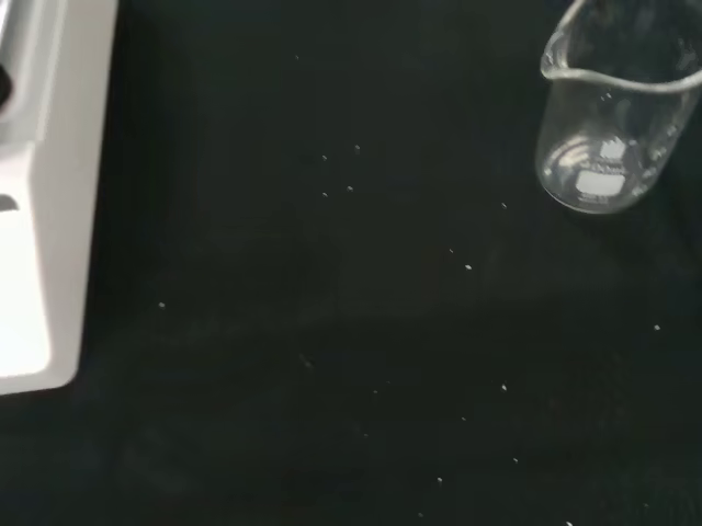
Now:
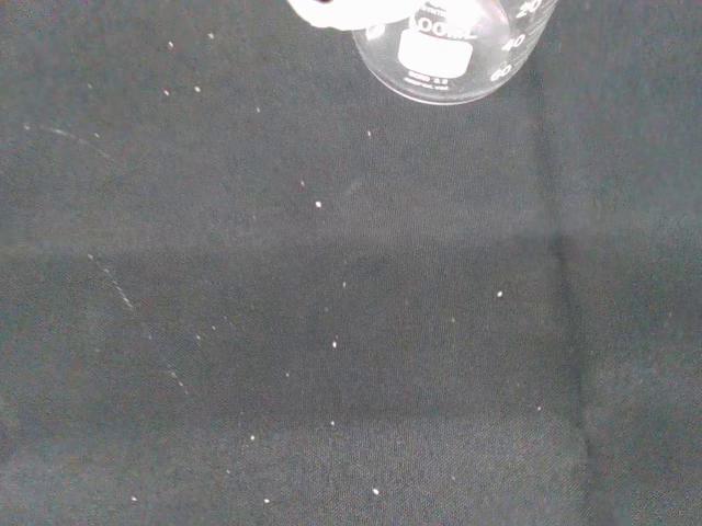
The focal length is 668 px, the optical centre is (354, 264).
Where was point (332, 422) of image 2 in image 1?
[516, 461]
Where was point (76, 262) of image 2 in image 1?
[264, 337]
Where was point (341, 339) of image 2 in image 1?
[511, 382]
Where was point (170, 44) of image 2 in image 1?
[323, 154]
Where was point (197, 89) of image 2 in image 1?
[350, 186]
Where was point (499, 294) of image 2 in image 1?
[655, 328]
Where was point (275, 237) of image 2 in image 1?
[434, 298]
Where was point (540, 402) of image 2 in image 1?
out of view
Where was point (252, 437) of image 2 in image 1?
[442, 481]
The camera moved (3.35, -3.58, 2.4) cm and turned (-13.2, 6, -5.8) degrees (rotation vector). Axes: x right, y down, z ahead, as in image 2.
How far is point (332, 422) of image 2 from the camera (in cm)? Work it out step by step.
Same point in image 1: (516, 461)
Lens distortion: small
Without the rotation = (516, 461) rotated by (13.2, -6, 5.8) degrees = (426, 311)
Parallax in y = 311 - 422 = -111 px
Pixels from centre = 311 - 264 = 47 px
Depth = (focal length * move down - pixels from centre * move ahead) / parallax = (668 * (-3.58) - 47 * 2.4) / (-111) = (-2391.44 - 112.8) / (-111) = -2504.24 / (-111) = 22.6 cm
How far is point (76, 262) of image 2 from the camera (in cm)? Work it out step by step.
Same point in image 1: (264, 337)
Lens distortion: small
Without the rotation = (264, 337) rotated by (13.2, -6, 5.8) degrees = (192, 169)
Parallax in x = 192 - 76 = 116 px
Pixels from centre = 192 - 354 = -162 px
Depth = (focal length * move right - pixels from centre * move ahead) / parallax = (668 * 3.35 - (-162) * 2.4) / 116 = (2237.8 - (-388.8)) / 116 = 2626.6 / 116 = 22.6 cm
